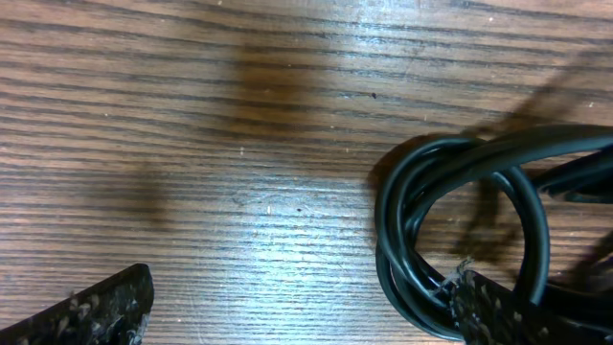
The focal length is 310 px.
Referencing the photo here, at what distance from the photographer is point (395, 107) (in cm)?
9.9

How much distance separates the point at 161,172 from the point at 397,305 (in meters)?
0.097

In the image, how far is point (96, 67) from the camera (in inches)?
3.60

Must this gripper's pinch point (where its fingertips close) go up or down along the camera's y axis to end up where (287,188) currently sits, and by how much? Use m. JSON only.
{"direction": "up", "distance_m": 0.028}

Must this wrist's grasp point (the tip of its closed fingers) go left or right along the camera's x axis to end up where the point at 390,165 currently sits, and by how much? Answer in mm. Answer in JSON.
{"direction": "right", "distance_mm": 29}

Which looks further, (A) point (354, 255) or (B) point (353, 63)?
(A) point (354, 255)

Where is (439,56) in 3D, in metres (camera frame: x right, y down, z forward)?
(0.040, -0.035, 0.094)

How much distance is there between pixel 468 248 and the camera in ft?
0.391

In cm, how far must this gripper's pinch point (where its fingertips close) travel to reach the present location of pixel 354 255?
3.0

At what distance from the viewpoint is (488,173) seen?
3.89 inches

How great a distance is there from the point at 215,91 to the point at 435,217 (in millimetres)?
87

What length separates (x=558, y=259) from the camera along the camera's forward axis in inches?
4.84

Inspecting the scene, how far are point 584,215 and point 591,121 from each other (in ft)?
0.121

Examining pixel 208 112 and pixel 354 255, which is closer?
pixel 208 112

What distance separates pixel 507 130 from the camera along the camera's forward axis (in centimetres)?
10.3

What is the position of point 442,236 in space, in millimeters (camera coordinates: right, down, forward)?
(51, 24, 117)

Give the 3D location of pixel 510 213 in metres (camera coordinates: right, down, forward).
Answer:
(0.075, 0.015, 0.114)

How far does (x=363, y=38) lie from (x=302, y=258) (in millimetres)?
78

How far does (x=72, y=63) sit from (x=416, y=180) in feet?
0.368

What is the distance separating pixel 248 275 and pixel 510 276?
4.12 inches

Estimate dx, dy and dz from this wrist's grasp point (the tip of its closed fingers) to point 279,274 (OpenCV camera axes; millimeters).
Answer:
(-10, 5, 24)

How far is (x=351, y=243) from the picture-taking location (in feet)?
0.381

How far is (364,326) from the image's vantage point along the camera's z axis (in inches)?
5.14

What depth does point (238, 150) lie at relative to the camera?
0.335ft

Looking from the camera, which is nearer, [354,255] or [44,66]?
[44,66]
